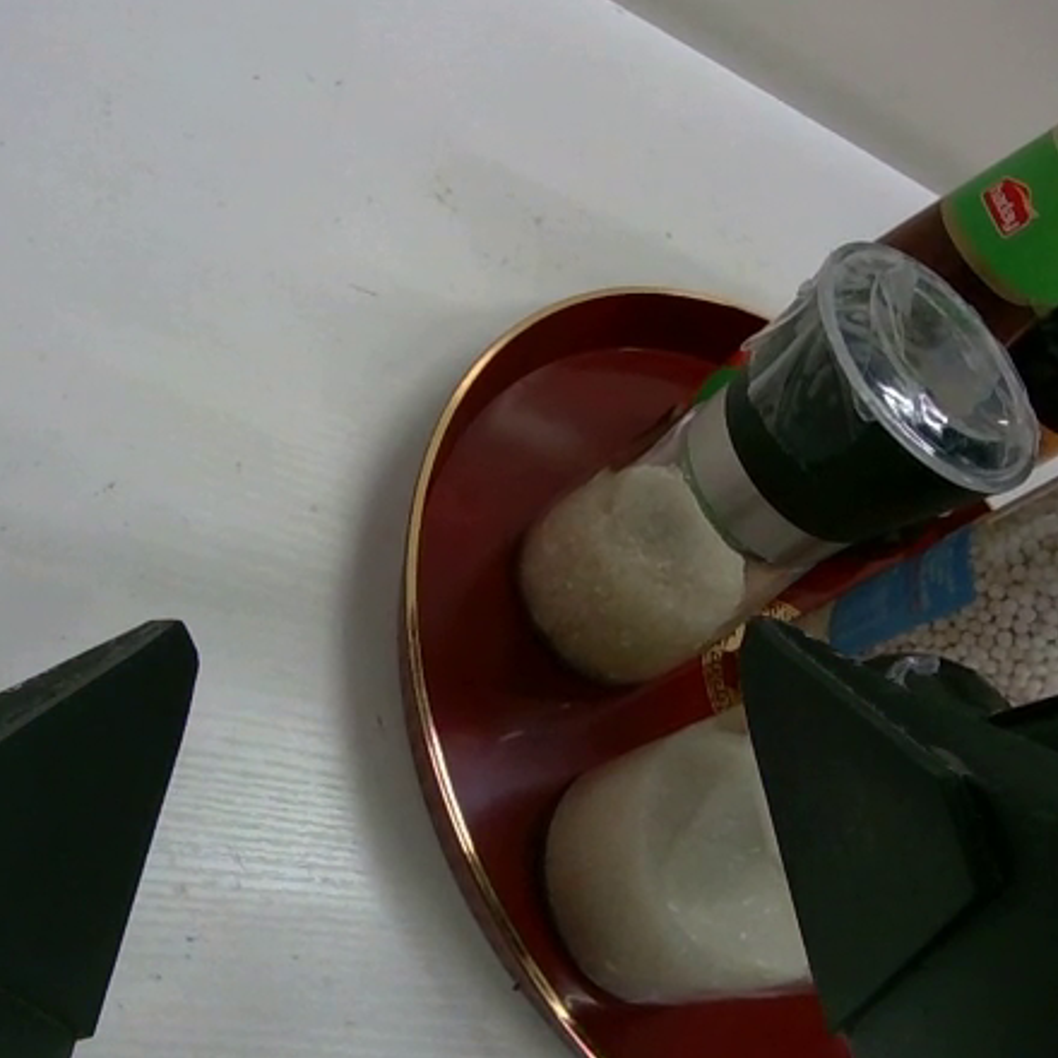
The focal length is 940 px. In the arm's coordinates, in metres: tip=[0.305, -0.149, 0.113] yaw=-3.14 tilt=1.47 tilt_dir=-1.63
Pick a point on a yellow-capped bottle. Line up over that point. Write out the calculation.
Yellow-capped bottle: at (1020, 234)
Spot straight below the gripper: (261, 806)
Gap right in the picture ≈ 0.128 m
Gap up in the picture ≈ 0.123 m
Picture right, in the arm's axes = (cos(yaw), sin(yaw)) = (cos(-3.14), sin(-3.14)) = (-1.000, -0.002)
Picture up, in the arm's axes = (-sin(yaw), cos(yaw)) = (0.002, -1.000)
Move = gap right × picture right + gap up × picture up = 0.128 × (-1.000, -0.002) + 0.123 × (0.002, -1.000) = (-0.128, -0.123) m
Target = tip + move = (0.305, -0.149) + (-0.128, -0.123) = (0.177, -0.272) m
Length of the move = √((-0.128)² + (-0.123)²) = 0.178 m
Lined up before the move (within 0.02 m)? 0.178 ≥ 0.02, so no
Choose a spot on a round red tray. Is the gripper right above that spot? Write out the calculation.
Round red tray: at (583, 378)
Spot straight below the gripper: (261, 806)
Gap right in the picture ≈ 0.094 m
Gap up in the picture ≈ 0.168 m
Picture right, in the arm's axes = (cos(yaw), sin(yaw)) = (cos(-3.14), sin(-3.14)) = (-1.000, -0.002)
Picture up, in the arm's axes = (-sin(yaw), cos(yaw)) = (0.002, -1.000)
Move = gap right × picture right + gap up × picture up = 0.094 × (-1.000, -0.002) + 0.168 × (0.002, -1.000) = (-0.094, -0.168) m
Target = tip + move = (0.305, -0.149) + (-0.094, -0.168) = (0.211, -0.317) m
Length of the move = √((-0.094)² + (-0.168)²) = 0.193 m
Lined up (within 0.02 m)? 0.193 ≥ 0.02, so no
